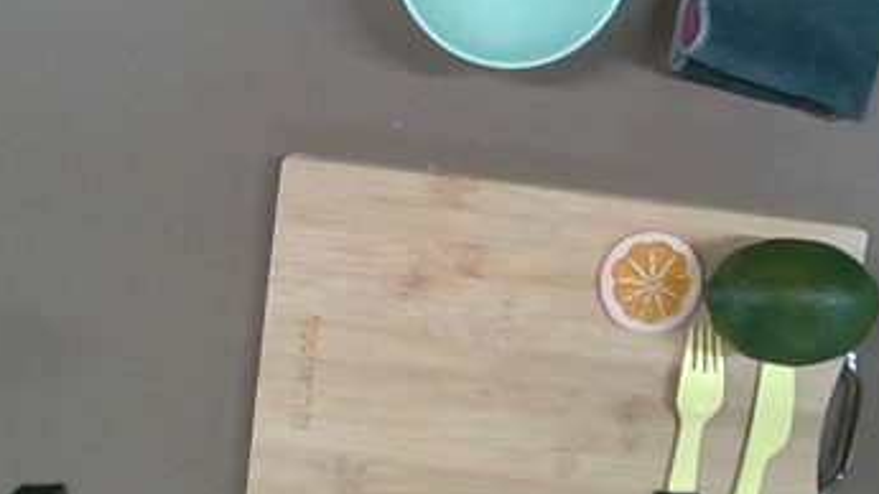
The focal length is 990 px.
The estimated width of the orange slice is 2.2 inches.
The distance between the lens and the orange slice is 21.4 inches.
The image puts the cutting board @ (459, 421) at a depth of 22.0 inches.
